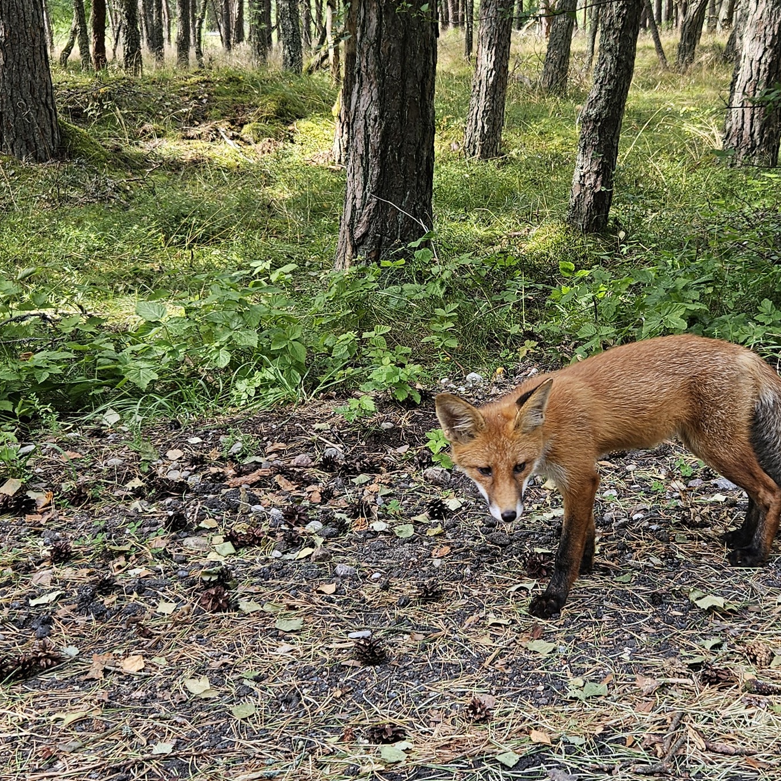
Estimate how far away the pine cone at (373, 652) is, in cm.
328.7
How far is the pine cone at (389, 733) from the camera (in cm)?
289.3
